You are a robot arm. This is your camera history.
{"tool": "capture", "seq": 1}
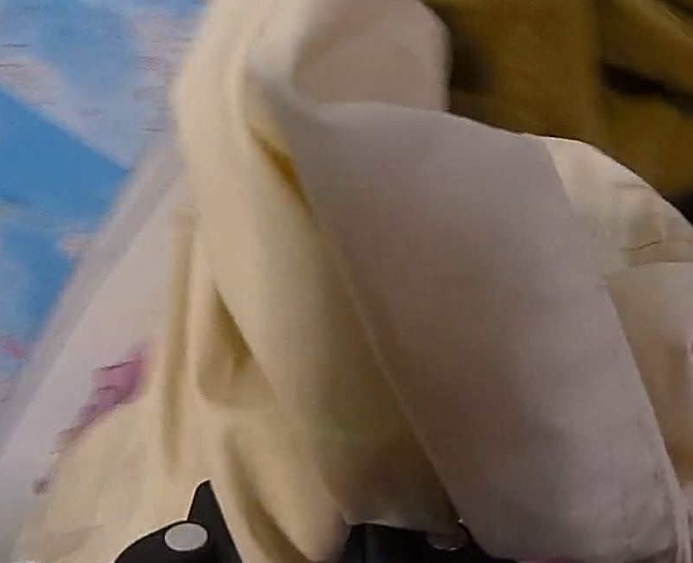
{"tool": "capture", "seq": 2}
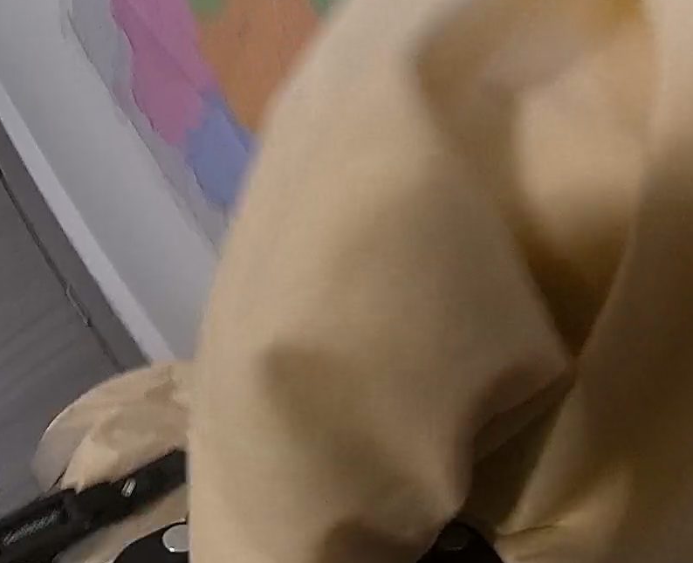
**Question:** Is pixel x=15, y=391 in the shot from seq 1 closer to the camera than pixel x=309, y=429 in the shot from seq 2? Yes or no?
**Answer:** no

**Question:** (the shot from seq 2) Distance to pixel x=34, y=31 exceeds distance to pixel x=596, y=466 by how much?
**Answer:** 588 millimetres

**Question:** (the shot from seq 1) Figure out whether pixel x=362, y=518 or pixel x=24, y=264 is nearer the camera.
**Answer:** pixel x=362, y=518

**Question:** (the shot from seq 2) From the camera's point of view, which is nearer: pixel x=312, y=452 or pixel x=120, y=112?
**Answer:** pixel x=312, y=452

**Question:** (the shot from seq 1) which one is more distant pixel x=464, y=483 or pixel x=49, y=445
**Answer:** pixel x=49, y=445

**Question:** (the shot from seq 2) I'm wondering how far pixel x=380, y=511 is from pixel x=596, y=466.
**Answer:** 32 millimetres

